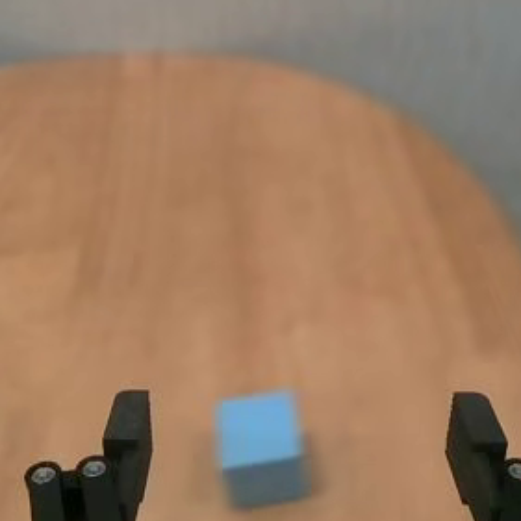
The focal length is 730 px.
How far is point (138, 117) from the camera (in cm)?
52.3
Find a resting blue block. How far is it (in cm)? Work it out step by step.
Pixel: (262, 457)
Edge pixels: (253, 395), (268, 503)
Size in the image = √((268 − 253)² + (503 − 395)²) = 109 px
Physical size ≈ 4.1 cm
Distance = focal length × physical size ÷ size in the image = 730 × 4.1 ÷ 109 = 27.5 cm
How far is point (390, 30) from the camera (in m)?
0.545
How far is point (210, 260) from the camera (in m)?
0.397
